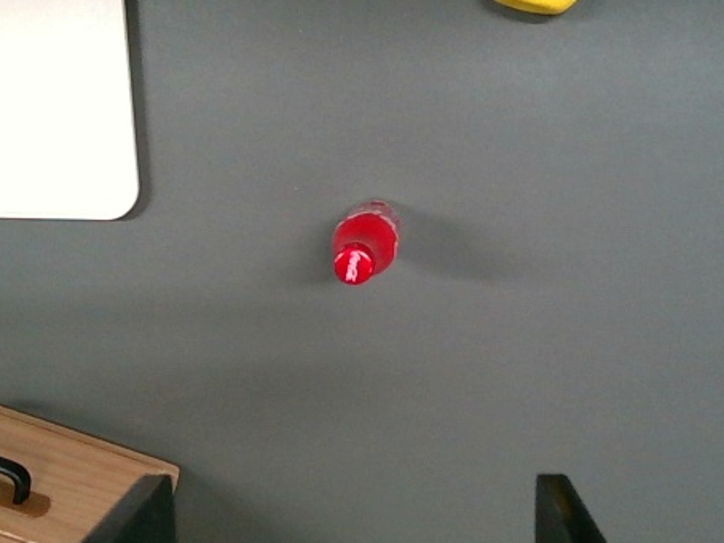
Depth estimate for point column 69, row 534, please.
It's roughly 53.3 centimetres from the lens.

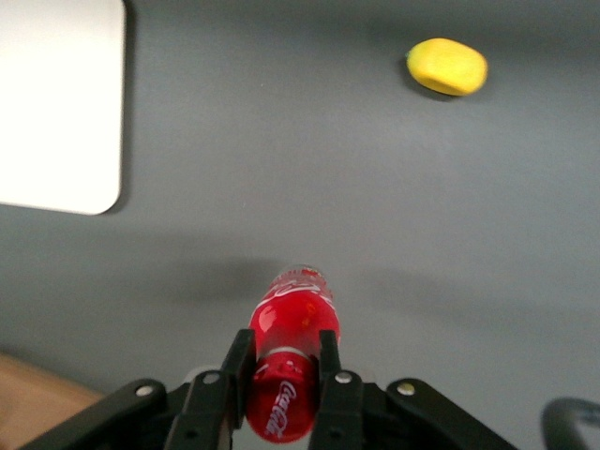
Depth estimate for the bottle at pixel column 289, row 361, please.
It's roughly 13.4 centimetres from the lens.

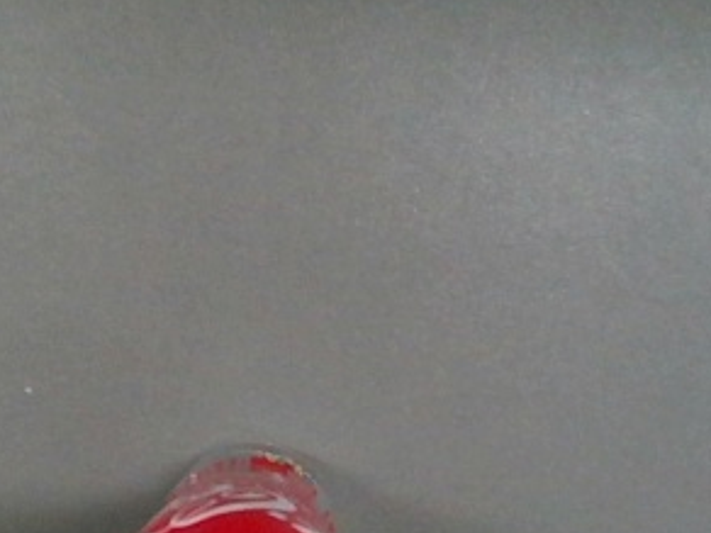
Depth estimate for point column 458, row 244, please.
It's roughly 30.5 centimetres from the lens.

